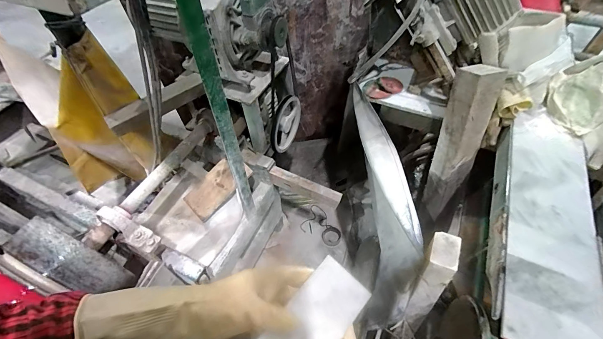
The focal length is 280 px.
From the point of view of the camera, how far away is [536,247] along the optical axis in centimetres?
53.4

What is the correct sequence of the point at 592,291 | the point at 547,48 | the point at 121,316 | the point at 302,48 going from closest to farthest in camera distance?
the point at 121,316 → the point at 592,291 → the point at 547,48 → the point at 302,48

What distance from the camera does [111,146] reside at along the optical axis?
3.094ft

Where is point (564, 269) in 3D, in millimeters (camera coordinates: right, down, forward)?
(468, 179, 508)

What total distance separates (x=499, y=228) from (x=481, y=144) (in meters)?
0.304

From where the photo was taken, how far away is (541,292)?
1.586 feet

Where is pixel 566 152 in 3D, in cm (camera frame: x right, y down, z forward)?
(62.8, -4.0, 67.8)

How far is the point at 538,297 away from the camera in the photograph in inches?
18.84

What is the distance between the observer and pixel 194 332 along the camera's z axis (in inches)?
12.92

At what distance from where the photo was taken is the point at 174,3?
79.1 centimetres

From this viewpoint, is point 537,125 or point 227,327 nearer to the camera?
point 227,327

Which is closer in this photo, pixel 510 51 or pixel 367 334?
pixel 510 51

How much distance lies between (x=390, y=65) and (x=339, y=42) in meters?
0.291

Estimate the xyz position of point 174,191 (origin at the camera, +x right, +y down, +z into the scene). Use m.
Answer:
(-0.465, 0.080, 1.036)

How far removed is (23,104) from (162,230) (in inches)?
24.85

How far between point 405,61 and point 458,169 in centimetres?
45.7

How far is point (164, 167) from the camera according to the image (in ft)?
2.709

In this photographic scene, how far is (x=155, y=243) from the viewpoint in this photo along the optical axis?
2.453ft

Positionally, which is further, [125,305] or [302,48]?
[302,48]

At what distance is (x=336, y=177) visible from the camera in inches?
62.50

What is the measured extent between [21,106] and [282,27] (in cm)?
92.3

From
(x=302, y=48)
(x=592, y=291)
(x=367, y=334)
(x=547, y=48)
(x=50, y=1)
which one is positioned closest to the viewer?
(x=50, y=1)

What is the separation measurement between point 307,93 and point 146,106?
2.656ft
